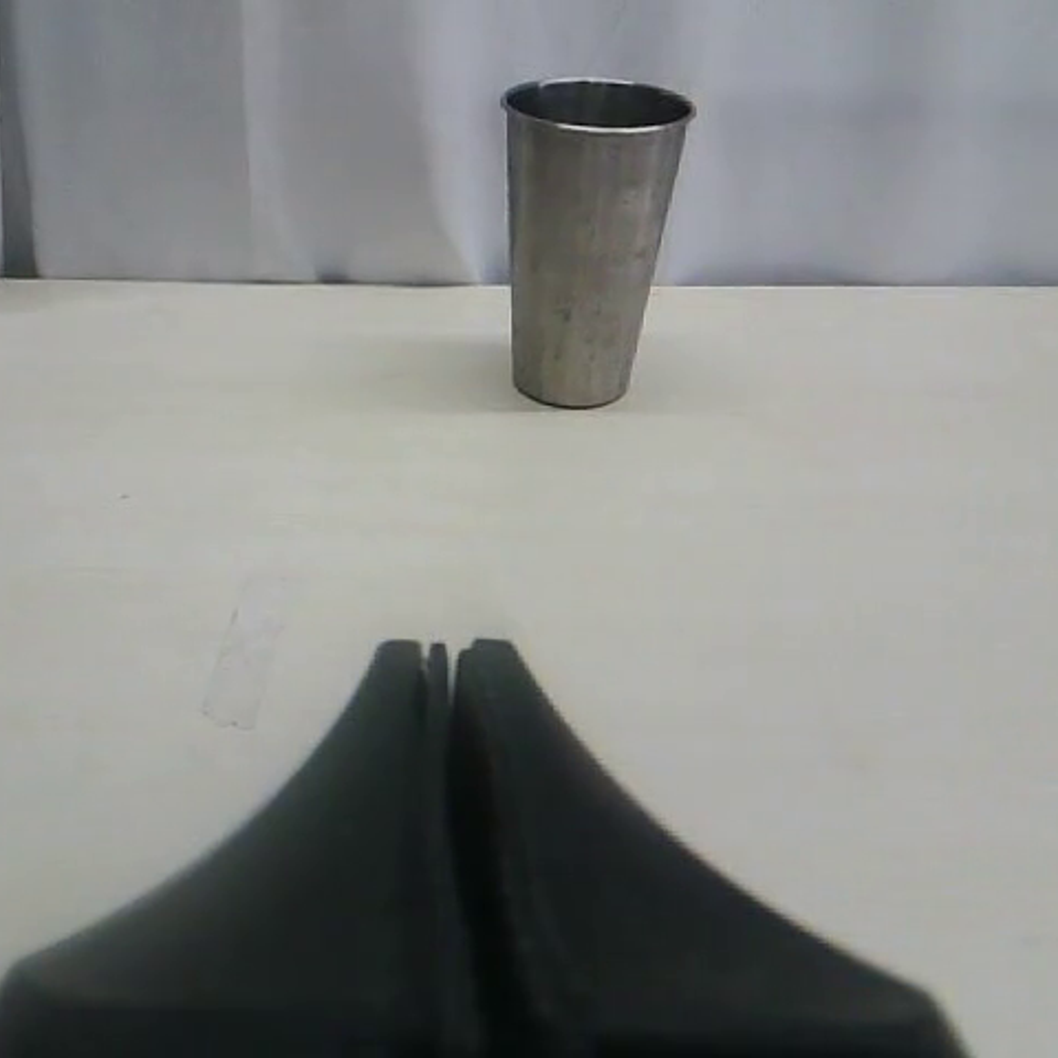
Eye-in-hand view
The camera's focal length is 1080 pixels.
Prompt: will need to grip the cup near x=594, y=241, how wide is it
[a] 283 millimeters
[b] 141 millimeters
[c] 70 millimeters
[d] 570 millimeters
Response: [c]

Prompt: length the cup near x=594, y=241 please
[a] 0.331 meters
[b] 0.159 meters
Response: [b]

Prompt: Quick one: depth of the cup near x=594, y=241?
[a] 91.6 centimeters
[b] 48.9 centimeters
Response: [b]

